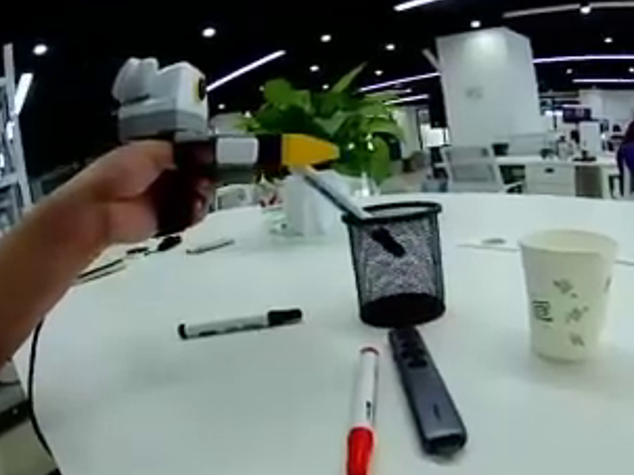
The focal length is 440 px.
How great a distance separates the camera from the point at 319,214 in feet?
2.950

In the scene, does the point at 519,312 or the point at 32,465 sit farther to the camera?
the point at 32,465

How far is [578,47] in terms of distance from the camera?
5.260m

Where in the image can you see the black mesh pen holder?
(400, 264)

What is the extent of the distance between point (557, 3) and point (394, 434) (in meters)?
5.703

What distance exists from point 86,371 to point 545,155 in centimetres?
386.5

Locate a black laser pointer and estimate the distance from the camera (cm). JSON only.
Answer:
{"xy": [427, 392], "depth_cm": 23.9}

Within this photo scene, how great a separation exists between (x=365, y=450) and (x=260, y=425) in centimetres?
8.5

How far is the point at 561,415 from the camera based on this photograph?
0.210 m

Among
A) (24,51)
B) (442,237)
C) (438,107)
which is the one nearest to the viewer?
(442,237)

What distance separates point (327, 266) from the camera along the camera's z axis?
0.627 metres

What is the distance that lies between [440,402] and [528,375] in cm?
8.1

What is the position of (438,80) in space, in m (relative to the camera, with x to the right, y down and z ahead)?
(1.609, -2.235, 5.687)

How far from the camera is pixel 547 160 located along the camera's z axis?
9.540 feet

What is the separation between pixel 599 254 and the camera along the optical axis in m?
0.236

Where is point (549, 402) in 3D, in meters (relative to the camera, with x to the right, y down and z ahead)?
(0.141, 0.093, 0.225)

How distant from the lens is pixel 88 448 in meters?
0.253

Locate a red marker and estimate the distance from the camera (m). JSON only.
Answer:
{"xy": [360, 415], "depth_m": 0.229}

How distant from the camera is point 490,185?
10.534 ft

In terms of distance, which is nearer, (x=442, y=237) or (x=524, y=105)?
(x=442, y=237)

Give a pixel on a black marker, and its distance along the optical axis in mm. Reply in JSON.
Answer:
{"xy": [237, 325], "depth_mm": 434}
